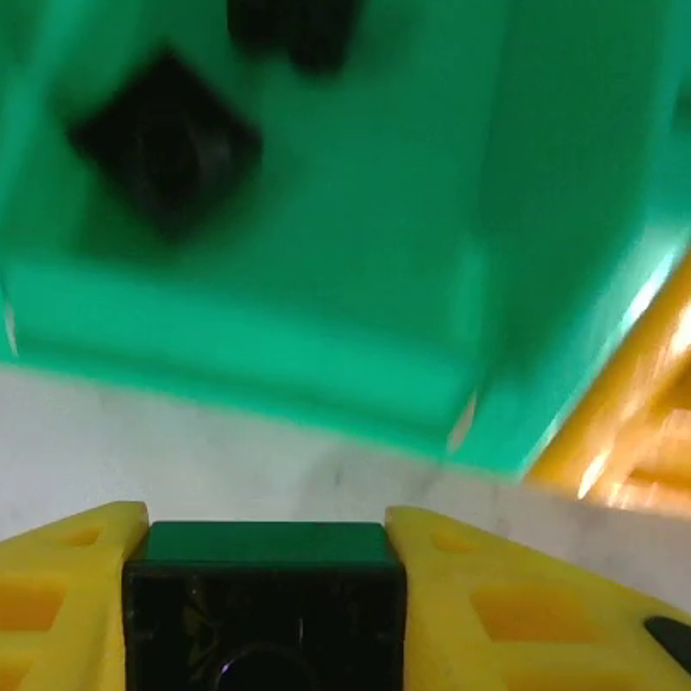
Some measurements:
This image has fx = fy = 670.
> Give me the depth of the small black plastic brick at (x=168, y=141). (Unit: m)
0.149 m
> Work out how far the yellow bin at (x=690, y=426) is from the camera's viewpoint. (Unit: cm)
12.0 cm
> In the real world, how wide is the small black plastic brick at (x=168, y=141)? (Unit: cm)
3.2 cm
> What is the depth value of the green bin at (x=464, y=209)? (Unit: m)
0.170 m
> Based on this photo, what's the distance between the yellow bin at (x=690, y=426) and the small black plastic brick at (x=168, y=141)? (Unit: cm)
11.8 cm
